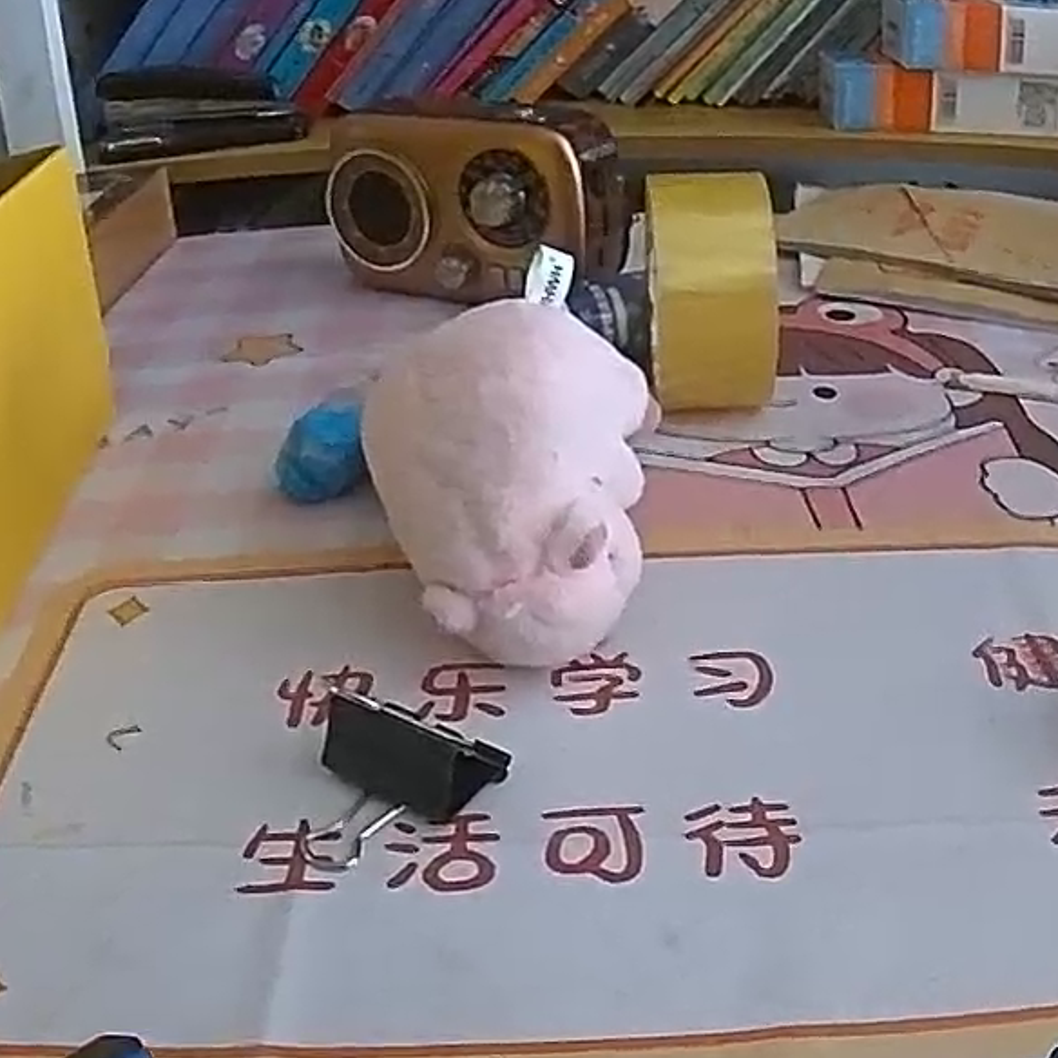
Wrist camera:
One statement says the yellow tape roll is right of the image centre; another says it is left. Which should be accepted, the second or the first? the first
Which would a tape measure from the camera show a smaller reading for, the brown retro radio or the pink plush pig? the pink plush pig
If a pan meant to centre the yellow tape roll went the right way but far too far, which edge of the view would the yellow tape roll drift toward, right or left? left
